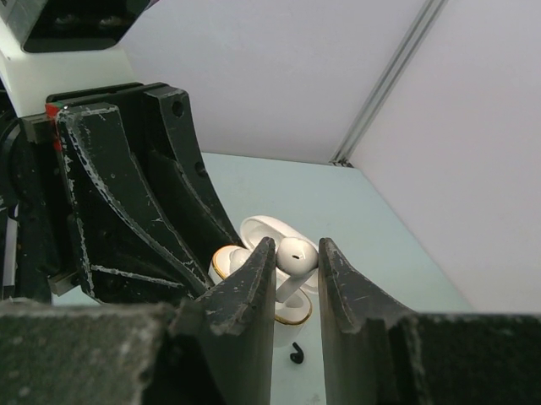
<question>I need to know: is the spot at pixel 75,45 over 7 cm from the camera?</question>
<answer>Yes</answer>
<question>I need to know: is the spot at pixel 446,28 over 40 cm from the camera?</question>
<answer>Yes</answer>
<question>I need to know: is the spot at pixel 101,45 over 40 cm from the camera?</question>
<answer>No</answer>
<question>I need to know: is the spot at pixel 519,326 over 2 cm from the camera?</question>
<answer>Yes</answer>
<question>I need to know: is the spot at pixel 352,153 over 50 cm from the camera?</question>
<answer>Yes</answer>
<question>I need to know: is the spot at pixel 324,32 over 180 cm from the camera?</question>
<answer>No</answer>
